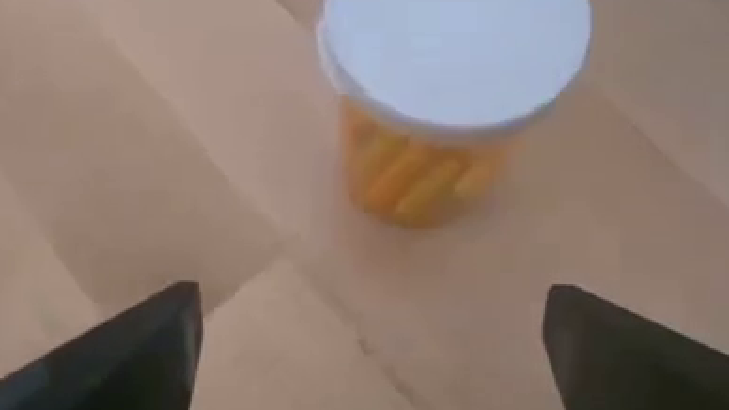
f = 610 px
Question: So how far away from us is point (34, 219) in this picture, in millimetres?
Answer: 160 millimetres

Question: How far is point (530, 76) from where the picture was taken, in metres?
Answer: 0.102 metres

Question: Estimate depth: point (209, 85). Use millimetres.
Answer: 176 millimetres

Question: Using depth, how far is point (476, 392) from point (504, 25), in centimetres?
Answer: 8.8 centimetres

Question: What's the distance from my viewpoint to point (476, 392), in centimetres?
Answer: 15.0 centimetres

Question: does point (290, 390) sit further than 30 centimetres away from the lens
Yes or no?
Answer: no

